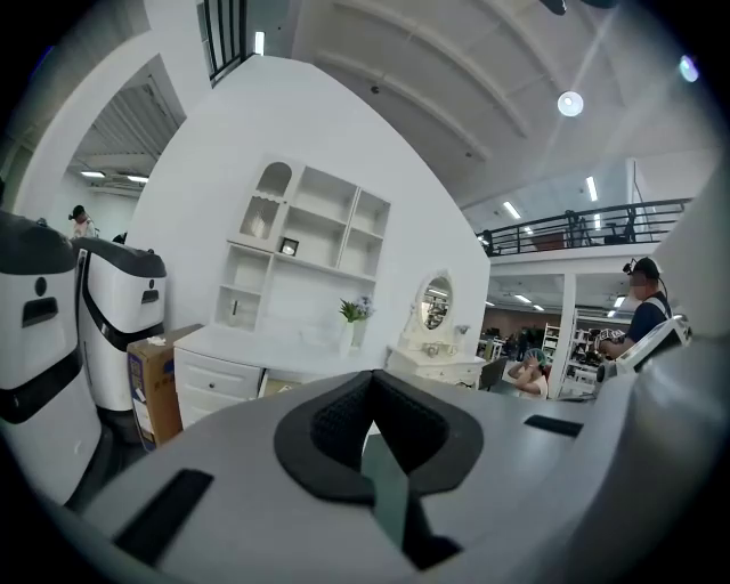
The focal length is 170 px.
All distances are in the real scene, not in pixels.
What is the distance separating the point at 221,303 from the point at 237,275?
0.922 ft

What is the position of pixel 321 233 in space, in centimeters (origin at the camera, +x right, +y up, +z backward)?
(-35.0, 43.5, -127.2)

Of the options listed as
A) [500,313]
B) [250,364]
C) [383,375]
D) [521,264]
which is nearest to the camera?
[383,375]

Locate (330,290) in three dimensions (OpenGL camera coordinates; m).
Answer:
(-0.283, -0.007, -1.326)

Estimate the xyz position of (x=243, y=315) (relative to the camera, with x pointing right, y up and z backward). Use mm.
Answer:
(-864, -183, -1055)

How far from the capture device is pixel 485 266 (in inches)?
87.87

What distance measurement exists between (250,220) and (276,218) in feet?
0.52

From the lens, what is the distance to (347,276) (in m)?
1.31

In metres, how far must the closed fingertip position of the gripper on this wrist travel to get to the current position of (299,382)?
0.77

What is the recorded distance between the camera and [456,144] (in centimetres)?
352.6

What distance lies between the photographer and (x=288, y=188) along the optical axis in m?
0.93

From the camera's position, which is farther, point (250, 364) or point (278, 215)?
point (278, 215)

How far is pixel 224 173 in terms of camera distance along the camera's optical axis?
91.9 centimetres

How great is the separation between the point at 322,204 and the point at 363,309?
2.978ft

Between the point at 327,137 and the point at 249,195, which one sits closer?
the point at 249,195

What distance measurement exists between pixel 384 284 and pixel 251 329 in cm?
109.9

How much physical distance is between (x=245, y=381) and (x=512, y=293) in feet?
24.48

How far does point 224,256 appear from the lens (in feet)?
2.67

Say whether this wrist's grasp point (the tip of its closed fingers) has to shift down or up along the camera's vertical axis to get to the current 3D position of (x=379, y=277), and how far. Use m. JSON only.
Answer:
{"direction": "up", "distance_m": 0.138}

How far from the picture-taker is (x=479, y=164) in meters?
3.81

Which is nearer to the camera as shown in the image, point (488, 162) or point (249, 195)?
point (249, 195)

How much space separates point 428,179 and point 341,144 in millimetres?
1024

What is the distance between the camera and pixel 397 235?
60.84 inches

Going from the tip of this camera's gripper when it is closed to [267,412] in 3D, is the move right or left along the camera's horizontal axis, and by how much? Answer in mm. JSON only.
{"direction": "left", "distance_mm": 52}

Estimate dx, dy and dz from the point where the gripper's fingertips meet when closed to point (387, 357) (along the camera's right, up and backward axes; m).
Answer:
(0.190, -0.598, -1.461)

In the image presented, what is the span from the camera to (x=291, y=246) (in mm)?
1170

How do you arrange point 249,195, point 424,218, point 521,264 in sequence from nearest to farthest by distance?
point 249,195 → point 424,218 → point 521,264
